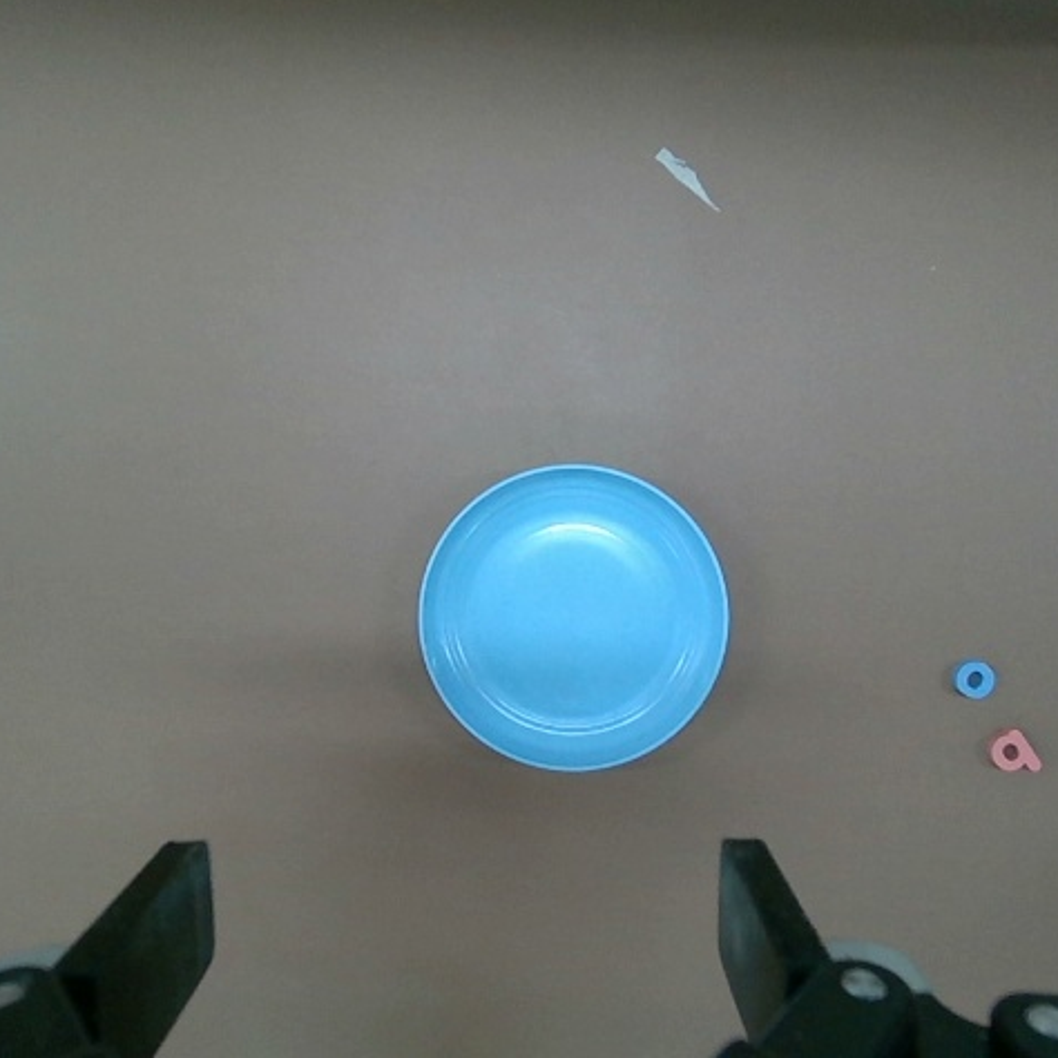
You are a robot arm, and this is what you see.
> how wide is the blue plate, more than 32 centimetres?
no
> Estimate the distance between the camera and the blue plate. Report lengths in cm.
56.7 centimetres
